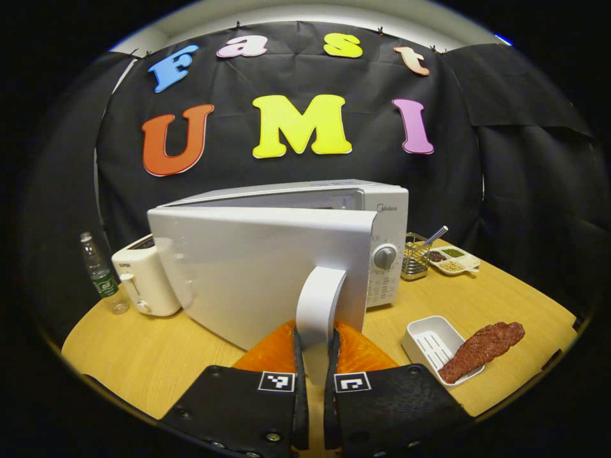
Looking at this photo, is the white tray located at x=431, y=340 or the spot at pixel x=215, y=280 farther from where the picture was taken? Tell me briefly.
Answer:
Probably the white tray located at x=431, y=340.
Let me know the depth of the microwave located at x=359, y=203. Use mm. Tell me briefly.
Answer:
About 270 mm.
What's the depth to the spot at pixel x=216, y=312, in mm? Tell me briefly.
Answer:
The camera is 212 mm from the spot at pixel x=216, y=312.
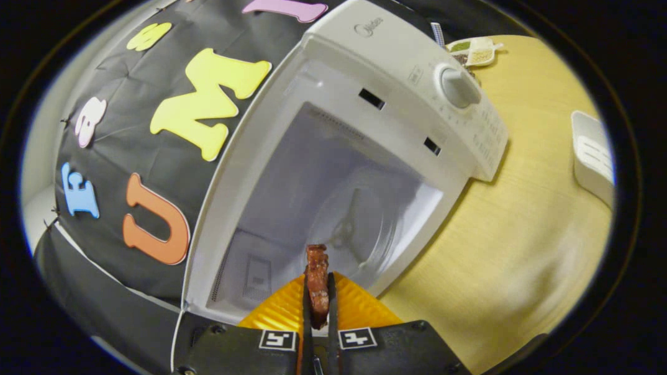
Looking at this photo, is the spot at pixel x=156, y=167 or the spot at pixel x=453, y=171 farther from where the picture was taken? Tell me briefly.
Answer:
Probably the spot at pixel x=156, y=167.
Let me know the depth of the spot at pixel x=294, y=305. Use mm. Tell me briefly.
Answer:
About 89 mm.
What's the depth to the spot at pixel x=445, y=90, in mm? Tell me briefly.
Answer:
The camera is 129 mm from the spot at pixel x=445, y=90.
